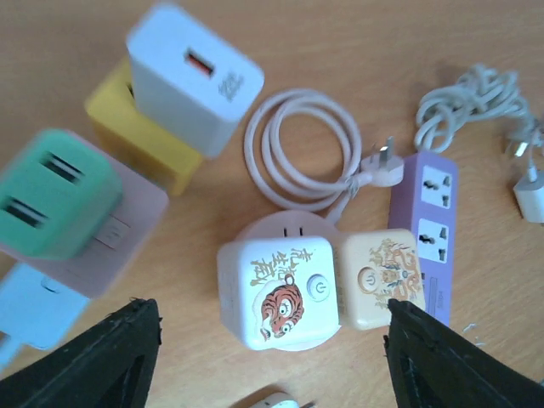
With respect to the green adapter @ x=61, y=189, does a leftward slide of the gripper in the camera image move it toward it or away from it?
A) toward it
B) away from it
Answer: A)
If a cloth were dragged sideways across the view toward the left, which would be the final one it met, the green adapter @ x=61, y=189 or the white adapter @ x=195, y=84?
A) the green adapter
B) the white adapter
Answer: A)
